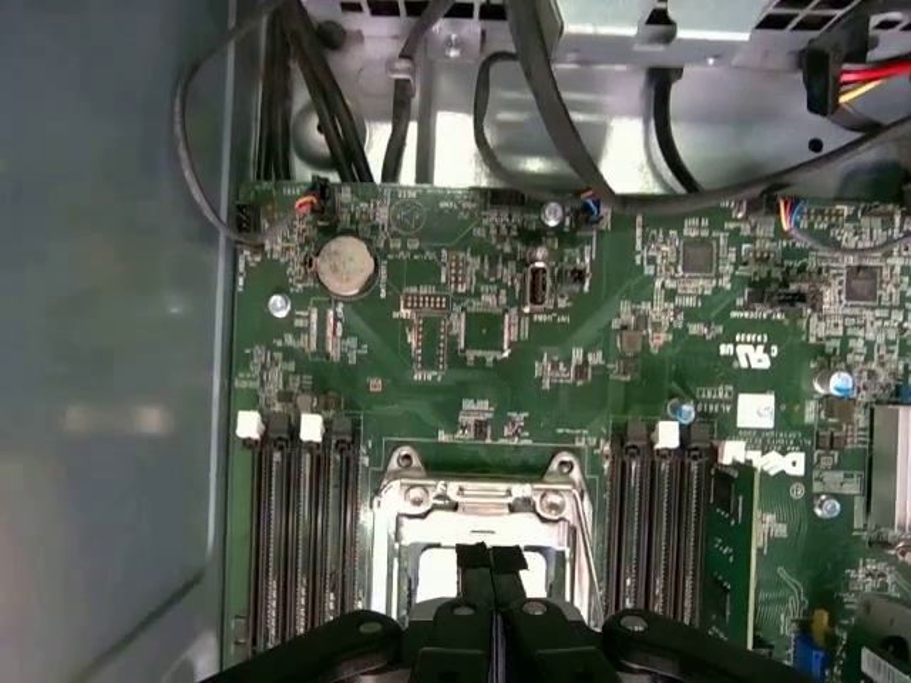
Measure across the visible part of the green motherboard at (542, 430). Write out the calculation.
Actual size ≈ 21.8 cm
Endpoints: (237, 422), (873, 439)
Size in the image = √((873 − 237)² + (439 − 422)²) = 636 px
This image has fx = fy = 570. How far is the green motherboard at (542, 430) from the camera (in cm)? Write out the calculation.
Distance from the camera = focal length × actual size ÷ size in the image = 570 × 21.8 ÷ 636 = 19.5 cm
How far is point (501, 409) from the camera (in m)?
0.197
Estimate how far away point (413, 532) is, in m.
0.190
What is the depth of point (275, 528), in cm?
19.6
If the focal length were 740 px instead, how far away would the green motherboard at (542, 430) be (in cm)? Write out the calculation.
Distance from the camera = focal length × actual size ÷ size in the image = 740 × 21.8 ÷ 636 = 25.4 cm
